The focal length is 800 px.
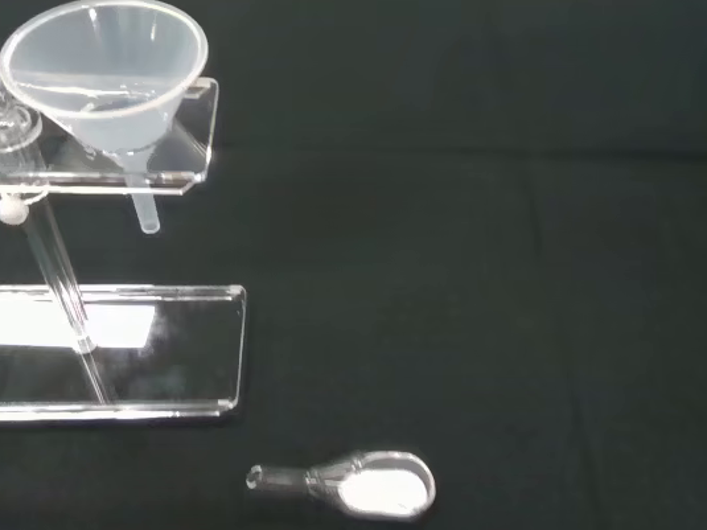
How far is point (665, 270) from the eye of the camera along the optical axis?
59.2 cm

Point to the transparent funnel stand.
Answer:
(204, 352)

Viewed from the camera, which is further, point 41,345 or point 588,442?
point 41,345

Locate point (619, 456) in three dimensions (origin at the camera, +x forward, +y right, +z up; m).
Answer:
(0.491, 0.162, -0.117)

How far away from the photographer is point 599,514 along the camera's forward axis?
18.34 inches

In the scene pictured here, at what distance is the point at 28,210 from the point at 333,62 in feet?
1.33

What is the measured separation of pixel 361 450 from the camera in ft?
1.60

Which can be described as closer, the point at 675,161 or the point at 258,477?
the point at 258,477

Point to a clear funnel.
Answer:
(106, 81)

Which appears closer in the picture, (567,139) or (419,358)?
(419,358)

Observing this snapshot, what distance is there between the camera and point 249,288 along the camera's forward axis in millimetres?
569

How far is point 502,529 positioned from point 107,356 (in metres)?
0.27

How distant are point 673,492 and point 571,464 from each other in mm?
60

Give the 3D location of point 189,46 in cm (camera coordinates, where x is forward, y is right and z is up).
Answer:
(37.3, -7.5, 10.0)

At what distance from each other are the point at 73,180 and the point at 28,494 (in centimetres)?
19.9

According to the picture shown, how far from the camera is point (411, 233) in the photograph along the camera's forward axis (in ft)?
2.00

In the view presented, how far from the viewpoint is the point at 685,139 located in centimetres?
69.5

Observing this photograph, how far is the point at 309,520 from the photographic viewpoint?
458 mm

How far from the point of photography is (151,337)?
1.759 feet
